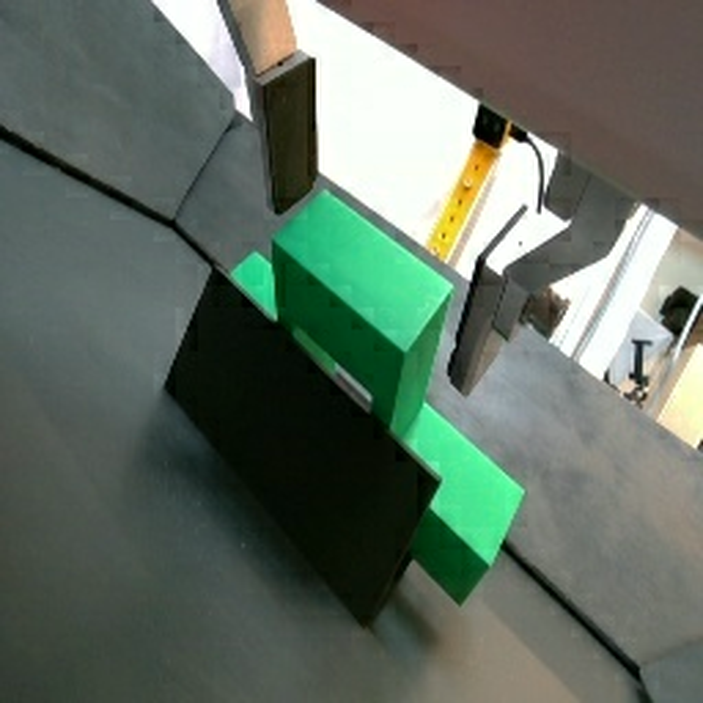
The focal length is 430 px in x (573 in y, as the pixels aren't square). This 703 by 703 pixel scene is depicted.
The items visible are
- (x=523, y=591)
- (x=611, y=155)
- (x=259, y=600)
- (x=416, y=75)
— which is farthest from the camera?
(x=416, y=75)

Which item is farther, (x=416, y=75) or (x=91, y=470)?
(x=416, y=75)

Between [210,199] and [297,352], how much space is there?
421 mm

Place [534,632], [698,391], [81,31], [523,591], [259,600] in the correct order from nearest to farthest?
[259,600], [534,632], [523,591], [81,31], [698,391]

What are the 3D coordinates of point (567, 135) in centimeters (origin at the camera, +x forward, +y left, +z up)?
(6.4, -3.4, 2.5)

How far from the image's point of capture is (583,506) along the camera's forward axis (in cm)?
37.3

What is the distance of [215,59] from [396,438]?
0.827 metres

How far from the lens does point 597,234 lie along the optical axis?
8.8 centimetres

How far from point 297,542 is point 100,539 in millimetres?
75

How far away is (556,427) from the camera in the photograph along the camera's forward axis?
16.24 inches

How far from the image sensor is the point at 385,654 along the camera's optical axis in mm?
150

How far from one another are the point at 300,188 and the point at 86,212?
26.2 centimetres

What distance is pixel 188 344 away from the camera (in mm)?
194

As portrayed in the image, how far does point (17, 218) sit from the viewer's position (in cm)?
24.1

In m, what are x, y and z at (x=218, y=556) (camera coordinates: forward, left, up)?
(0.134, 0.039, -0.047)

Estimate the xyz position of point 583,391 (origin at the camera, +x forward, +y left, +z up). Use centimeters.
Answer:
(43.6, -24.5, -2.8)

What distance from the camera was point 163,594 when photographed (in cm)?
11.0

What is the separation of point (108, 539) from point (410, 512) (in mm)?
94

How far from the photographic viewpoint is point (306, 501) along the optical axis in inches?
6.57

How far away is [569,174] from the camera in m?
0.090

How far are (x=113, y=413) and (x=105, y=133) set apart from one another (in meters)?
0.363

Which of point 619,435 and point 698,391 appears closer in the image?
point 619,435

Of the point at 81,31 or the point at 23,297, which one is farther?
the point at 81,31
